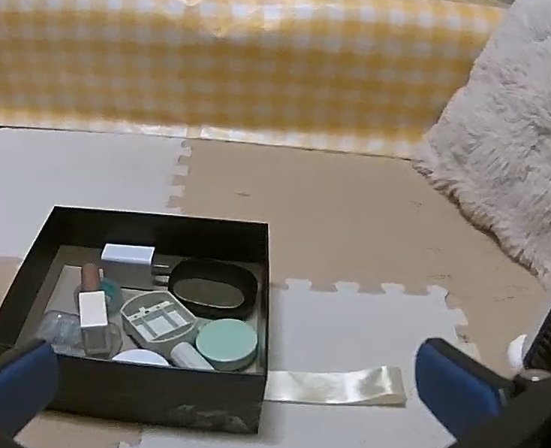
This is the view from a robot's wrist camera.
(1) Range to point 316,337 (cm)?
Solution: 48.4cm
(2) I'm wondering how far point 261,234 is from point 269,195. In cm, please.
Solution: 17.6cm
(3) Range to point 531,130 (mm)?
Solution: 570mm
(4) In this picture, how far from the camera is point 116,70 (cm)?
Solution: 69.8cm
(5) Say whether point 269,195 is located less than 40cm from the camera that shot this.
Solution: no
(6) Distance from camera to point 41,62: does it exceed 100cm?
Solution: no
